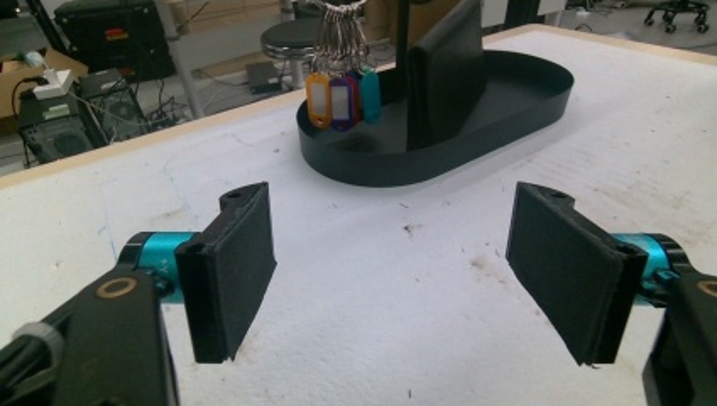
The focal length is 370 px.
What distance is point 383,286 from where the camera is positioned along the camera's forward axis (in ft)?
0.696

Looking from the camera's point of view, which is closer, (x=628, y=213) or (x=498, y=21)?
(x=628, y=213)

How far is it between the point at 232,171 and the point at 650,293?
29.9cm

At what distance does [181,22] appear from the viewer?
5.120ft

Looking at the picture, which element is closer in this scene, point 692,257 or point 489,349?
point 489,349

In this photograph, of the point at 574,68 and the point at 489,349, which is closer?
the point at 489,349

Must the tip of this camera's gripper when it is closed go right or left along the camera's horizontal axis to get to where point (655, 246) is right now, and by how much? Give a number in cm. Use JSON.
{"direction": "right", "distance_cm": 5.4}

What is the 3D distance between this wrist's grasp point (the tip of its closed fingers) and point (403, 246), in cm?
12.7

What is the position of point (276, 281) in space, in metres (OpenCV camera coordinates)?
(-0.049, 0.047, 0.219)

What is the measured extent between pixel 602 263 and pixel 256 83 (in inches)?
88.12

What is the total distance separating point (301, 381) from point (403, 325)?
0.057m

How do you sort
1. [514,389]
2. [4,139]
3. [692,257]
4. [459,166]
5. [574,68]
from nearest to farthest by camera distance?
1. [514,389]
2. [692,257]
3. [459,166]
4. [574,68]
5. [4,139]

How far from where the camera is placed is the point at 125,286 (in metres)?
0.066

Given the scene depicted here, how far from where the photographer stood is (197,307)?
73 mm

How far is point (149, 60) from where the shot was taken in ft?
7.480

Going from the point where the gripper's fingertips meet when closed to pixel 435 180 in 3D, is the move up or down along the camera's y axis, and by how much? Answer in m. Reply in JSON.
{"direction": "up", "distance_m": 0.025}

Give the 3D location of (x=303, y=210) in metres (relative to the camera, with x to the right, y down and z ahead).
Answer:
(-0.040, 0.006, 0.270)

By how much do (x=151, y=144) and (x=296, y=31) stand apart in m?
0.918

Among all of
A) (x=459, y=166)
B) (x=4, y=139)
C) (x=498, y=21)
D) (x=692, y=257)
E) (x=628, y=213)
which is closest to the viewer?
(x=692, y=257)

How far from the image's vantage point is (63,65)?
1919mm

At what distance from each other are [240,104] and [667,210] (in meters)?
1.986

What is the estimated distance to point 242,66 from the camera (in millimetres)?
2366

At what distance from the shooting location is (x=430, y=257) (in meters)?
0.228

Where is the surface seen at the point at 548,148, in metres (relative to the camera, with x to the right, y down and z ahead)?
(0.166, -0.048, 0.320)

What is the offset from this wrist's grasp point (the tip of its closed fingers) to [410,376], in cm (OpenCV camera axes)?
(1.4, 7.4, 5.7)

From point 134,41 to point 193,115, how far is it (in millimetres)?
943

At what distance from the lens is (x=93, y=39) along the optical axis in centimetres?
211.9
